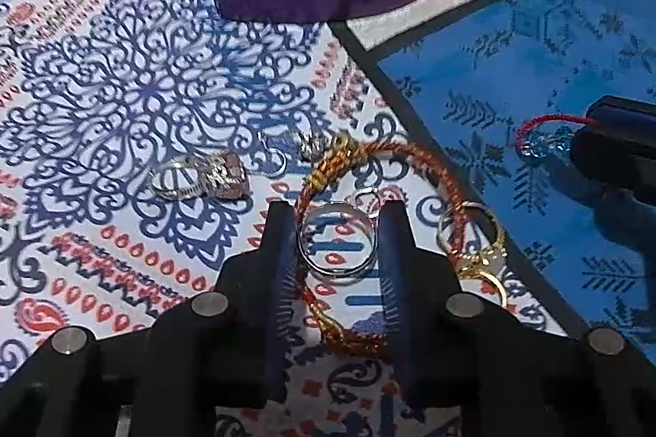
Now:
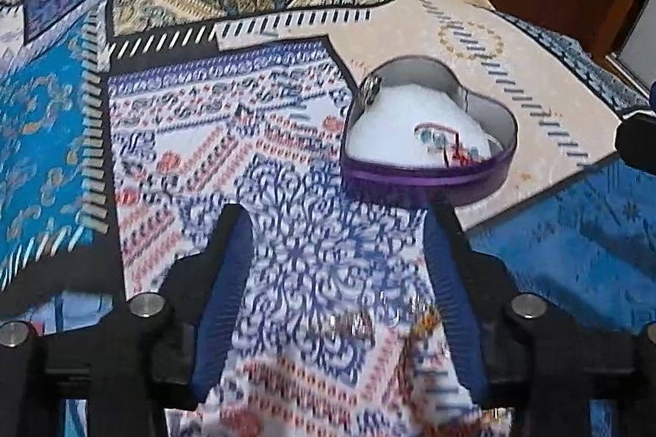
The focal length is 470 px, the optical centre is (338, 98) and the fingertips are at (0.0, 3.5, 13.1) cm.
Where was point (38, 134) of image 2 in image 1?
out of view
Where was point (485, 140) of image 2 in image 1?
out of view
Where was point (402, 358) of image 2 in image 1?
[293, 226]
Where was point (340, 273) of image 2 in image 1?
[206, 109]
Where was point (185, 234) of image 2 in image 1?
[25, 87]
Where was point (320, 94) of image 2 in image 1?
out of view
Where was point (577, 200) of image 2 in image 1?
[537, 4]
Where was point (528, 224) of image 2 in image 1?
[471, 34]
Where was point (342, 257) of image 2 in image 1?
[209, 89]
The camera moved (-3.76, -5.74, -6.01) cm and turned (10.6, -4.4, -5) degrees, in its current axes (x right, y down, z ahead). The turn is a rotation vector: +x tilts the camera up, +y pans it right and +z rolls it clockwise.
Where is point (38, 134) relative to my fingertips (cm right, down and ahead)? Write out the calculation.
Same point in image 1: out of view, so can't triangulate
Estimated depth ≈ 25.8 cm
Right of the camera ≈ -19.4 cm
Down from the camera ≈ 2.3 cm
Offset = (right, down, depth) - fingertips = (-19.4, 2.3, 25.8) - (0.0, 3.5, 13.1) = (-19.4, -1.2, 12.7) cm
Between the fingers? no
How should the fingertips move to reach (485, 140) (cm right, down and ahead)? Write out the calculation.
Same point in image 1: out of view, so can't triangulate
Estimated depth ≈ 26.6 cm
Right of the camera ≈ 8.6 cm
Down from the camera ≈ 2.4 cm
Offset = (right, down, depth) - fingertips = (8.6, 2.4, 26.6) - (0.0, 3.5, 13.1) = (8.6, -1.1, 13.5) cm
Between the fingers? no
